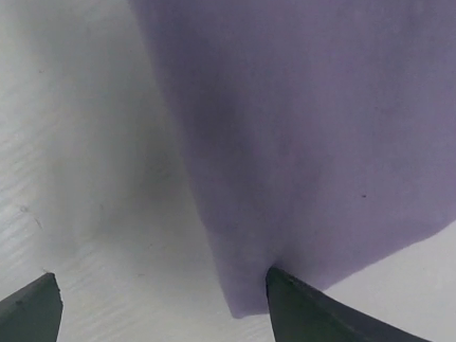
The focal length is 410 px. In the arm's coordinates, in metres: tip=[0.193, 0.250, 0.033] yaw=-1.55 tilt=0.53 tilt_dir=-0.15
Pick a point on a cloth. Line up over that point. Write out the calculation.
Cloth: at (336, 99)
Where the gripper would land: (159, 250)
Gap right in the image: about 0.063 m
Gap up in the image: about 0.061 m
Image right, in the arm's axes = (cos(yaw), sin(yaw)) = (cos(-1.55), sin(-1.55)) = (0.021, -1.000)
Image up, in the arm's axes = (-sin(yaw), cos(yaw)) = (1.000, 0.021)
Move = gap right * image right + gap up * image up = 0.063 * (0.021, -1.000) + 0.061 * (1.000, 0.021) = (0.062, -0.062) m
Target = tip + move = (0.193, 0.250) + (0.062, -0.062) = (0.255, 0.188) m
Length of the move = sqrt(0.062^2 + (-0.062)^2) = 0.088 m
Lined up already (within 0.02 m)? 0.088 >= 0.02, so no
